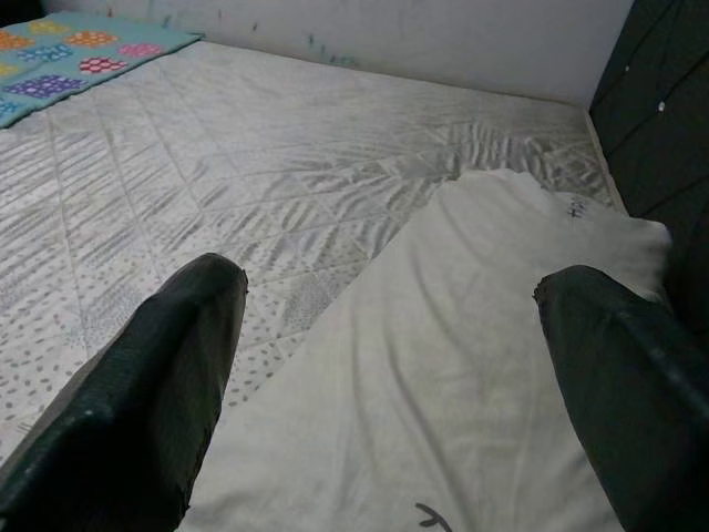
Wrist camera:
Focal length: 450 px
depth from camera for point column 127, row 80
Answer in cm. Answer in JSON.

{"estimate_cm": 115.3}

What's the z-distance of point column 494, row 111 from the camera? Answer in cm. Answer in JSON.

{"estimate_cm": 118.2}

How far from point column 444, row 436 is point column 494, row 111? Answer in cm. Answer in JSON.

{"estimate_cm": 105.0}

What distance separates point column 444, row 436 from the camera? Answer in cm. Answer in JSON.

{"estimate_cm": 32.1}

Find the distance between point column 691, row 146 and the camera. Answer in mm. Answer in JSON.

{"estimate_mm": 708}

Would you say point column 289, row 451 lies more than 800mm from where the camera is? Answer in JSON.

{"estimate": false}

